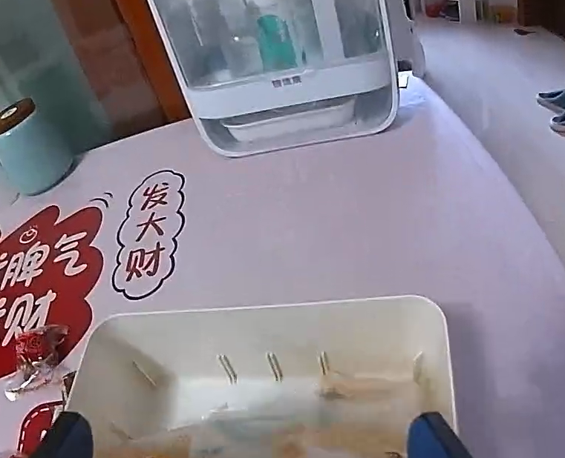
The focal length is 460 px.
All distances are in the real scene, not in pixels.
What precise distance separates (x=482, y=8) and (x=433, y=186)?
2925mm

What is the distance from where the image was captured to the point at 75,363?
0.40m

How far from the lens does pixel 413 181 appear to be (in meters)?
0.48

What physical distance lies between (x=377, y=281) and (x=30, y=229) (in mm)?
497

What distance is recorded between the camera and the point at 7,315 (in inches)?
18.58

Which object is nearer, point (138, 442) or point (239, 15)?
point (138, 442)

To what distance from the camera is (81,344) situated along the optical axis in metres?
0.41

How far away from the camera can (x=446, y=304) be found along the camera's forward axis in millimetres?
362

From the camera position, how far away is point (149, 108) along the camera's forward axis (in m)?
0.74

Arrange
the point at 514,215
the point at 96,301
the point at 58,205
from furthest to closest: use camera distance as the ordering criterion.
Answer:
the point at 58,205
the point at 96,301
the point at 514,215

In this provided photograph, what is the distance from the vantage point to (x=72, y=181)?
2.170ft

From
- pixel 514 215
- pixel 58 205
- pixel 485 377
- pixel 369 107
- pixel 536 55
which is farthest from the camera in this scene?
pixel 536 55

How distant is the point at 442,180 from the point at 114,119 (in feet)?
1.85

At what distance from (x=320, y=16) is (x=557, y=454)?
18.05 inches

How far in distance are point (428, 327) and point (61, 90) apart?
706mm

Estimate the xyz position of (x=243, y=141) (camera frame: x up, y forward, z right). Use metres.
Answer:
(0.113, 0.571, -0.049)

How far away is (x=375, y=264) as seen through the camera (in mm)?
410

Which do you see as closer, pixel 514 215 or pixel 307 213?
pixel 514 215

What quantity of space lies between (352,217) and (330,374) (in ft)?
0.60

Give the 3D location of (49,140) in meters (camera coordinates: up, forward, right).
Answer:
(0.150, 0.639, -0.361)

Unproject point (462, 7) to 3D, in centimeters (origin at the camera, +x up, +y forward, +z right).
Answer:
(152.7, 263.6, 121.4)

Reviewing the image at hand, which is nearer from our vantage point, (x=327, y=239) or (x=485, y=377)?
(x=485, y=377)

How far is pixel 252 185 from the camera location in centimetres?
53.6
